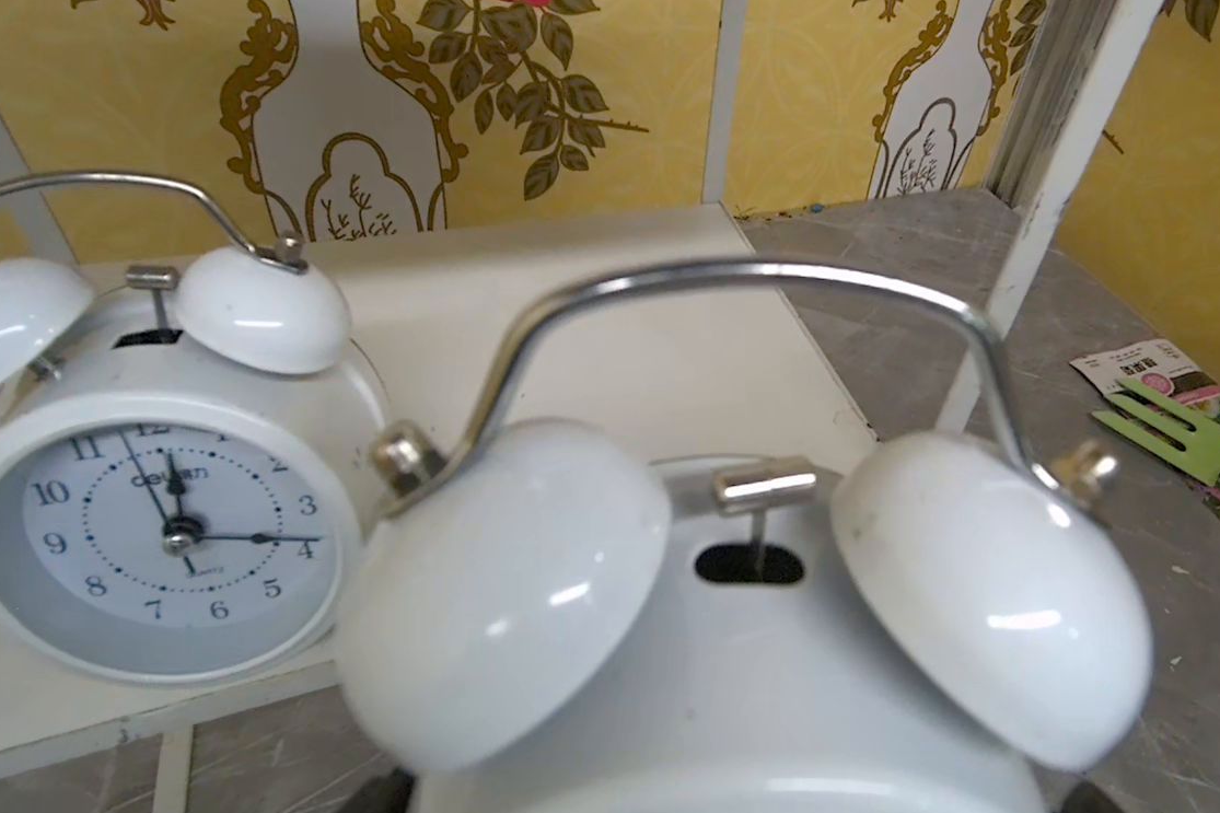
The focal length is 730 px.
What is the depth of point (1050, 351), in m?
0.607
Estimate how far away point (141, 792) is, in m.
0.313
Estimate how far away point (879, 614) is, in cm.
6.9
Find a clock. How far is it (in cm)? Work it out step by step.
Location: (159, 497)
Edge pixels: (138, 265), (153, 682)
Span in pixels = √((153 - 138)² + (682 - 265)²) = 417 px
True span ≈ 8.8 cm
Distance from the camera = focal length · true span / span in pixels = 730 · 8.8 / 417 = 15.4 cm
